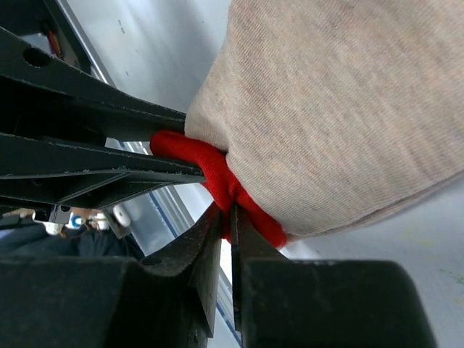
Quick check: is the hand left or right of the beige fabric at (330, 99) in the frame?
=> left
Which side is the beige fabric at (330, 99) on compared to the red cuff at (222, 185) in the image, right or left?
=> right
To get the beige fabric at (330, 99) onto the red cuff at (222, 185), is the required image direction down or up?
=> down
